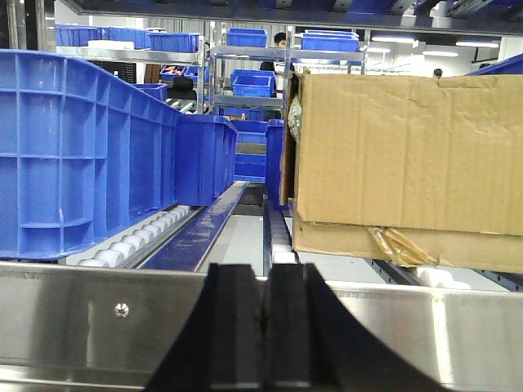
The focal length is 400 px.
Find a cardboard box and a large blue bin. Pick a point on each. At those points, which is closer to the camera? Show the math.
Cardboard box: at (400, 163), depth ≈ 41.1 cm
Large blue bin: at (73, 155), depth ≈ 33.3 cm
Depths: 33.3 < 41.1
Closer to the camera: large blue bin
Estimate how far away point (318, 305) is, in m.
0.093
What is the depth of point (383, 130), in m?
0.413
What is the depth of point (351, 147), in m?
0.416
